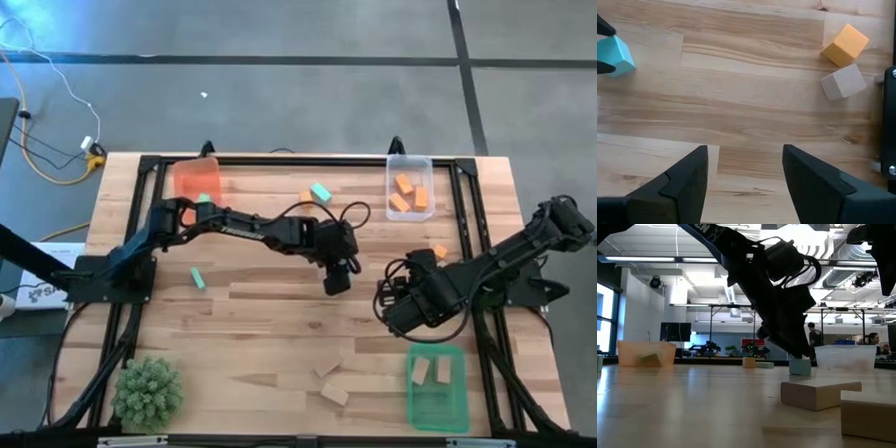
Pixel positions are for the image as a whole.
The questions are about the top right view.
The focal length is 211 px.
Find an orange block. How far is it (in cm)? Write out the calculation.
Location: (846, 43)
Edge pixels: (834, 38), (857, 56)
Span in the image = √((857 − 834)² + (56 − 38)²) = 29 px
Physical span ≈ 3.2 cm
Distance = focal length × physical span ÷ span in the image = 211 × 3.2 ÷ 29 = 23.3 cm
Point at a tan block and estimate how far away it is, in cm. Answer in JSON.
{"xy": [843, 82], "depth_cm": 22.6}
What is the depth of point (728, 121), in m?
0.248
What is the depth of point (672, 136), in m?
0.245
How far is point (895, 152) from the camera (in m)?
0.226
